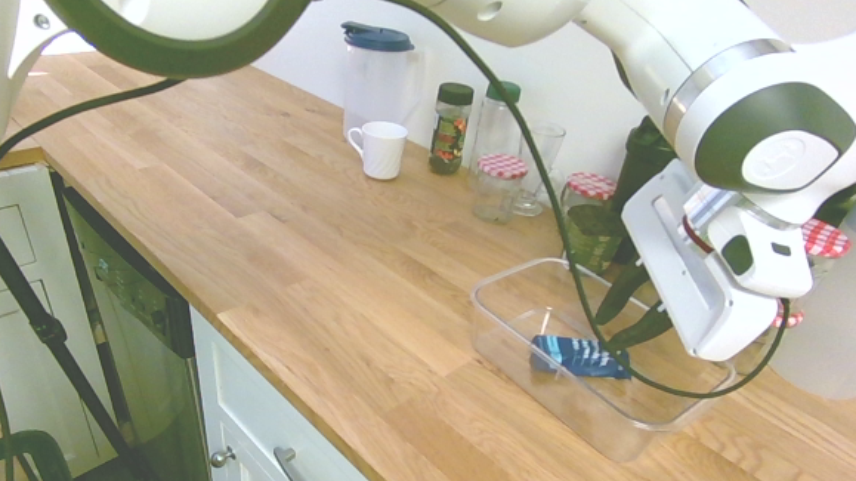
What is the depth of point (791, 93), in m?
0.363
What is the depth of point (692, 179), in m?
0.561
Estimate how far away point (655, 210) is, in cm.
58.2
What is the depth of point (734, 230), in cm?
47.0
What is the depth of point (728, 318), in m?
0.475
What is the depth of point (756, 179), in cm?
39.9
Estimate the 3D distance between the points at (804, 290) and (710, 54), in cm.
20.6
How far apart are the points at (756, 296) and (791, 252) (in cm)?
4.5
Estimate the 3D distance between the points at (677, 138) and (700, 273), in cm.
15.0
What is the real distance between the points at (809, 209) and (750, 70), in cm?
14.7
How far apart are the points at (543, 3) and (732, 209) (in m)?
0.293
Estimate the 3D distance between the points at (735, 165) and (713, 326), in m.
0.155
